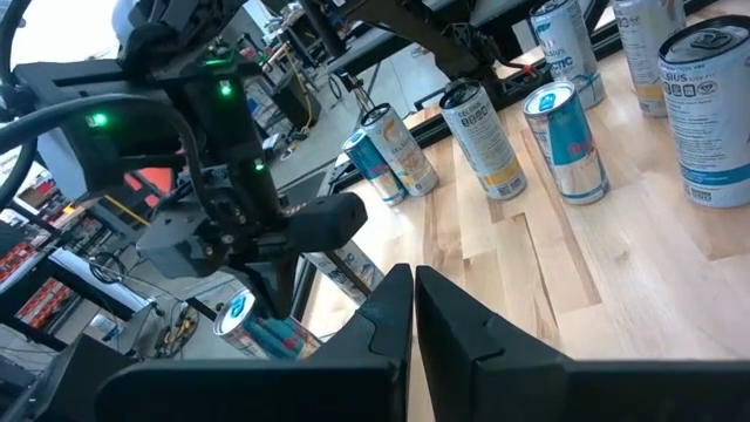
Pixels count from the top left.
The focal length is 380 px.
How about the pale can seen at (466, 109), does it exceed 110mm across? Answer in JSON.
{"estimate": false}

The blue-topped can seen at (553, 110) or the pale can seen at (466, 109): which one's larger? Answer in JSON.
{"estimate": "pale can"}

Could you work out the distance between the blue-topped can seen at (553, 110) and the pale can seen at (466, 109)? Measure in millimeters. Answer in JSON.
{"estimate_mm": 100}

